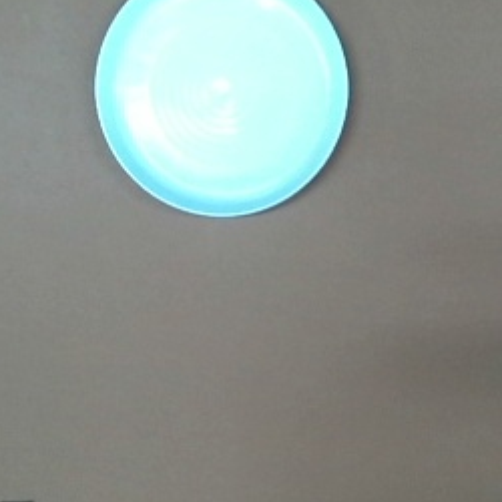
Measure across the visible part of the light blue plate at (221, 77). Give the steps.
True size ≈ 18.4 cm
Edge pixels: (95, 88), (346, 88)
Size in pixels = 346 − 95 = 251 px
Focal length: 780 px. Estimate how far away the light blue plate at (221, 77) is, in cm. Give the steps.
Distance from the camera = focal length × true size / size in pixels = 780 × 18.4 / 251 = 57.2 cm
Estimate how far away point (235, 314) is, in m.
0.61
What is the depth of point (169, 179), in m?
0.59
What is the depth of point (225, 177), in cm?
58.9
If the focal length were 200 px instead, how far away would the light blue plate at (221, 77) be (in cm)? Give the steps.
Distance from the camera = focal length × true size / size in pixels = 200 × 18.4 / 251 = 14.7 cm
